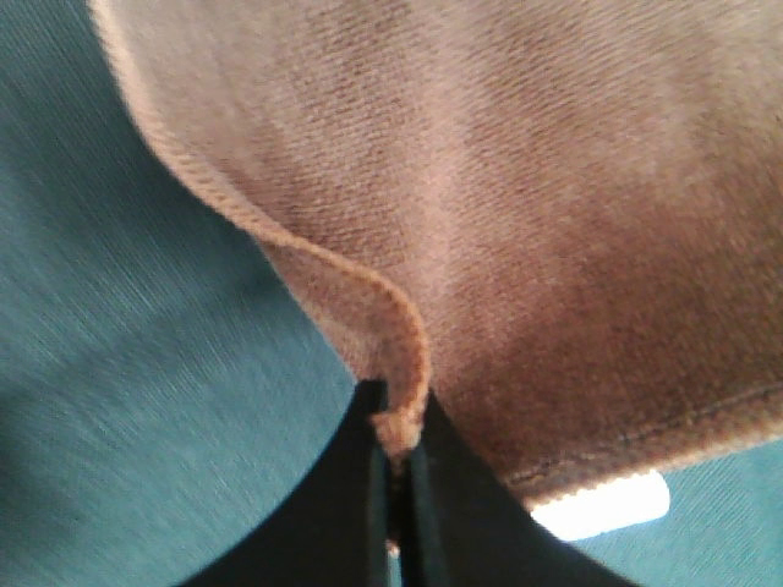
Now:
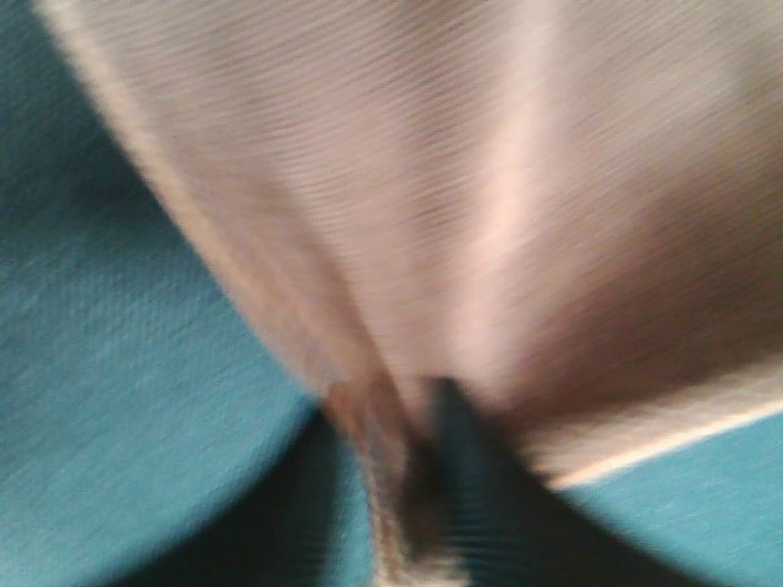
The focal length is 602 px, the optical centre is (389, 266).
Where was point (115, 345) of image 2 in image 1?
[206, 453]
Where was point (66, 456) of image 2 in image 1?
[148, 546]
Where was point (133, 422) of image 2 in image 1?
[209, 517]
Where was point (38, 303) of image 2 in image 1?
[153, 420]
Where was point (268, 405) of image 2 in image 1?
hidden
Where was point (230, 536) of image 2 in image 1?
on the gripper
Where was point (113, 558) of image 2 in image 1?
out of view
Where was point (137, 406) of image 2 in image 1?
[214, 504]
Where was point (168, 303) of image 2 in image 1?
[253, 420]
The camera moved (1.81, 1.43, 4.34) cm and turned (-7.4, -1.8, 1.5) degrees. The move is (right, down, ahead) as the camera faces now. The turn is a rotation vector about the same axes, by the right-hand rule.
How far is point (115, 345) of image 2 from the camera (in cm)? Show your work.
Match in image 1: (206, 453)
Lens distortion: small
Without the rotation = (206, 453) rotated by (7.4, 1.8, -1.5) degrees = (236, 374)
Shift in x = 236 - 115 = 121 px
Pixels from centre = 236 - 389 = -153 px
Depth = (focal length * move right - pixels from centre * move ahead) / shift = (602 * 1.81 - (-153) * 4.34) / 121 = (1089.62 - (-664.02)) / 121 = 1753.64 / 121 = 14.5 cm
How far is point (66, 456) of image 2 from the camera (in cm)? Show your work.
Match in image 1: (148, 546)
Lens distortion: small
Without the rotation = (148, 546) rotated by (7.4, 1.8, -1.5) degrees = (187, 459)
Shift in x = 187 - 66 = 121 px
Pixels from centre = 187 - 389 = -202 px
Depth = (focal length * move right - pixels from centre * move ahead) / shift = (602 * 1.81 - (-202) * 4.34) / 121 = (1089.62 - (-876.68)) / 121 = 1966.3 / 121 = 16.3 cm
